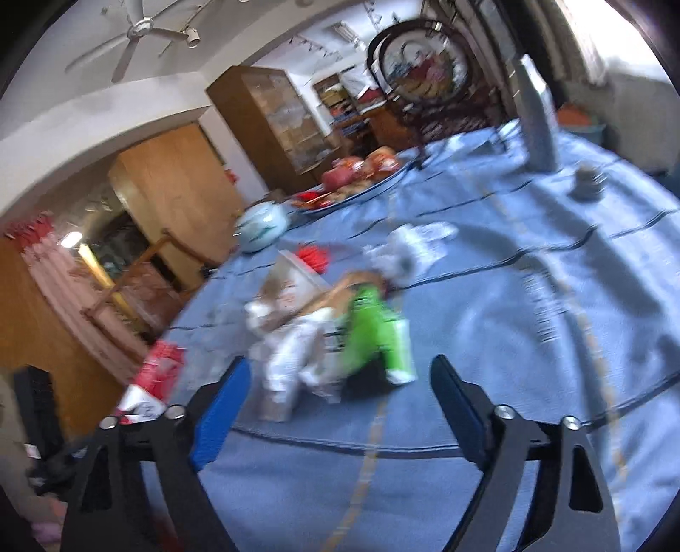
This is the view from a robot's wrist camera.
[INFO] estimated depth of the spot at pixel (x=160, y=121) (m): 1.44
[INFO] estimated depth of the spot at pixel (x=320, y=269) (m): 0.36
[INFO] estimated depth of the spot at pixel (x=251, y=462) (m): 0.17
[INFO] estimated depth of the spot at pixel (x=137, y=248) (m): 3.07
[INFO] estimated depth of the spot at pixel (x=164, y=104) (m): 1.41
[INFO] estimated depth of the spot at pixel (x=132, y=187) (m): 1.48
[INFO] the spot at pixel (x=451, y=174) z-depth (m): 0.44
